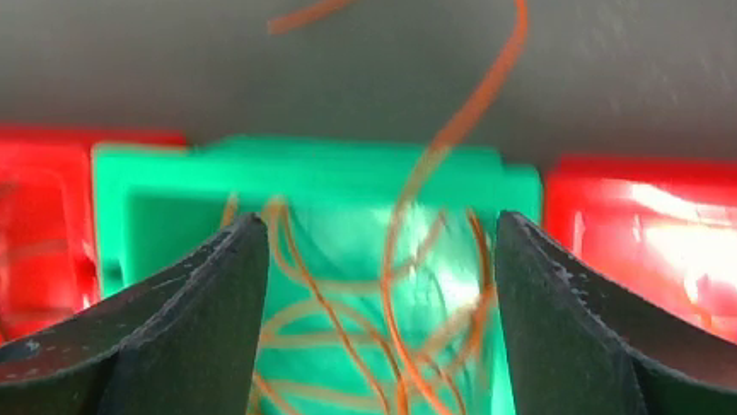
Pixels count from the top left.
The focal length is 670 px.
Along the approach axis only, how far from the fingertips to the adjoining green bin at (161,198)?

~0.031 m

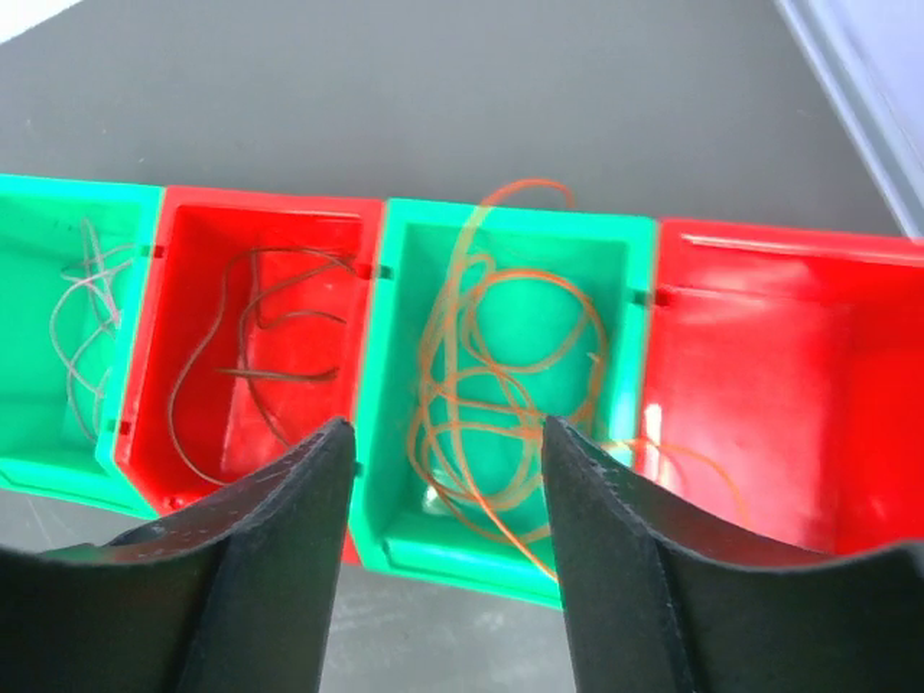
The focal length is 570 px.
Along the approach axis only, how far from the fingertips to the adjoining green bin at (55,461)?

~0.084 m

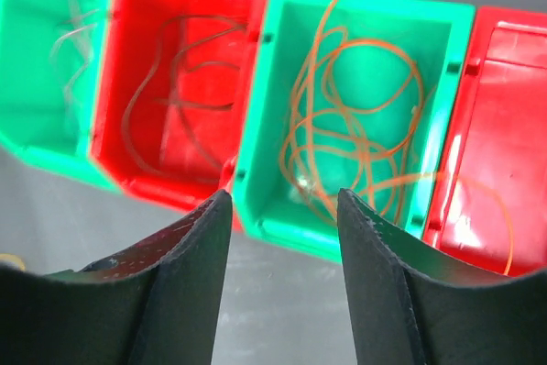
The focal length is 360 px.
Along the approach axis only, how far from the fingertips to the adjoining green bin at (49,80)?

~0.190 m

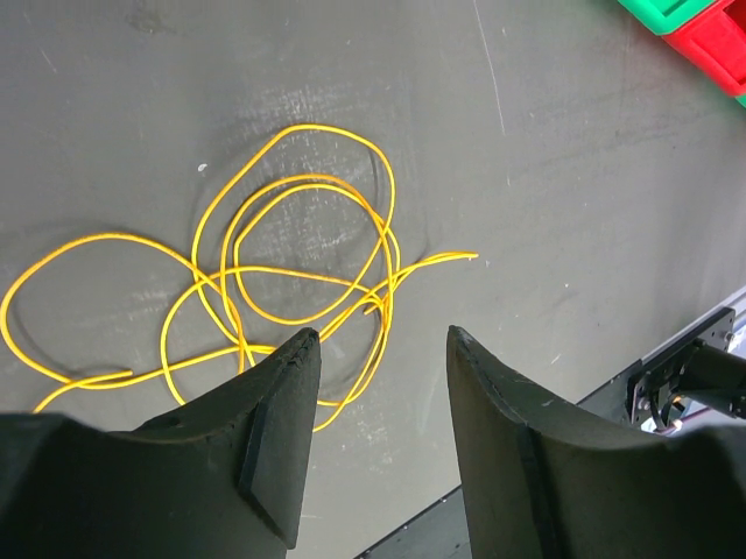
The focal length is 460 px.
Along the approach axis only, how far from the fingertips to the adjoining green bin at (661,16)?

~0.213 m

